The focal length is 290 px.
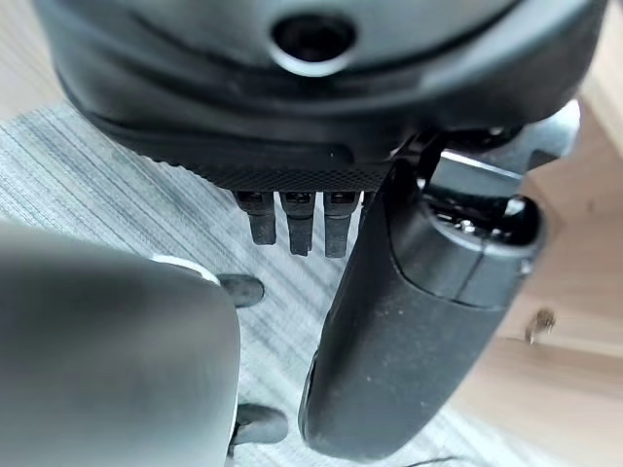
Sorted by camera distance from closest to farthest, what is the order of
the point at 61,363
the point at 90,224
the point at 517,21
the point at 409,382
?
the point at 517,21 → the point at 409,382 → the point at 61,363 → the point at 90,224

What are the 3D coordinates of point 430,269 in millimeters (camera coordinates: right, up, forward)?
(19, -4, 53)

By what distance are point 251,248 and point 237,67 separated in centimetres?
57.1

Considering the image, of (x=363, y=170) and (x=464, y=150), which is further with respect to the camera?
(x=363, y=170)

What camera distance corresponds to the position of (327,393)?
7.8cm

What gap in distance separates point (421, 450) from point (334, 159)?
81.4 centimetres

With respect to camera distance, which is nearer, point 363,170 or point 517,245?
point 517,245

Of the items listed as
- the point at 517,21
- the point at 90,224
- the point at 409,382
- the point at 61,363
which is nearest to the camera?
the point at 517,21

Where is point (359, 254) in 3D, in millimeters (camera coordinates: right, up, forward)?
(7, -2, 65)

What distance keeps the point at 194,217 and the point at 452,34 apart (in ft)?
1.970

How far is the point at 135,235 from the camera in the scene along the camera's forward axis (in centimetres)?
55.0

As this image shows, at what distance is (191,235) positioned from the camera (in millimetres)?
573

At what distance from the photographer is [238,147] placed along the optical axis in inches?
2.42

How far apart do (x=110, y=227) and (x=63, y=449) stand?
53.5 cm

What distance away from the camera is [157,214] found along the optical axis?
22.02 inches

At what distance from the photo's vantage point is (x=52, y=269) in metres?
0.147

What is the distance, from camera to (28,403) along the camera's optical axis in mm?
101

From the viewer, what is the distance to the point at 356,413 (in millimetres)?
78

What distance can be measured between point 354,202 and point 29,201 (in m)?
0.655

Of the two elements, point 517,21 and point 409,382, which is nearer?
point 517,21

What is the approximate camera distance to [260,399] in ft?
1.940

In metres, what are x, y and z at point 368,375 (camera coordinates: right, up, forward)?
(0.010, -0.030, 0.069)

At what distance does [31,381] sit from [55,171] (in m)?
0.588
